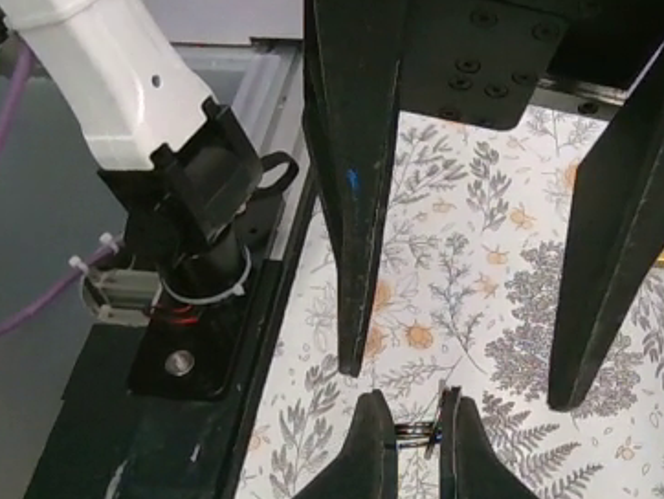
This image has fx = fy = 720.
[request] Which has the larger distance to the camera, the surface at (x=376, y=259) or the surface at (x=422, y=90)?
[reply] the surface at (x=422, y=90)
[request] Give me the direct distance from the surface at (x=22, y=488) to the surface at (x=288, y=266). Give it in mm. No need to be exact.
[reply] about 232 millimeters
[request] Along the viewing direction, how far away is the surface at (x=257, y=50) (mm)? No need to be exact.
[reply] about 766 millimeters
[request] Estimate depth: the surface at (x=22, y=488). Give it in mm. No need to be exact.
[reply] about 468 millimeters
